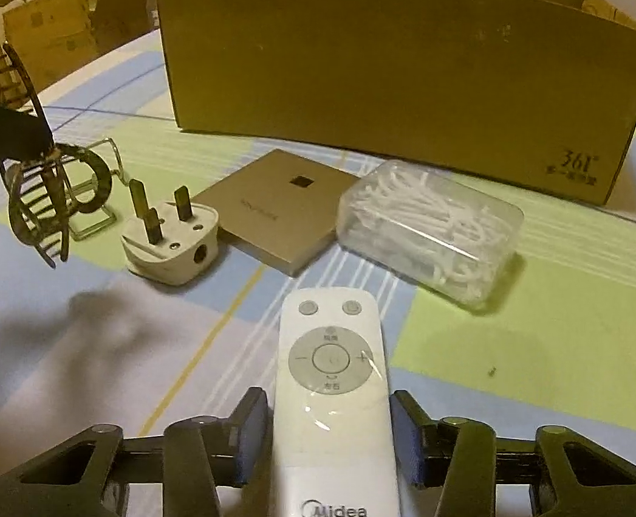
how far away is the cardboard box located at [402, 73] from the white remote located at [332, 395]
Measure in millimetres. I get 210 millimetres.
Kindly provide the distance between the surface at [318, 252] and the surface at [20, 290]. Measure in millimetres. Just about 170 millimetres.
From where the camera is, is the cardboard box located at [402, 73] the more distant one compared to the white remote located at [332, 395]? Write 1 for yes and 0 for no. 1
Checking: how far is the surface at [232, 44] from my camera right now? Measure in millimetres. Its depth is about 288 millimetres.
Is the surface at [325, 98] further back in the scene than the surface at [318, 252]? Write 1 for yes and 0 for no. 1
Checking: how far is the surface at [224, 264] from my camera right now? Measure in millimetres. Roughly 231 millimetres.
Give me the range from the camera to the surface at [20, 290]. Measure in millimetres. Maybe 218 millimetres.
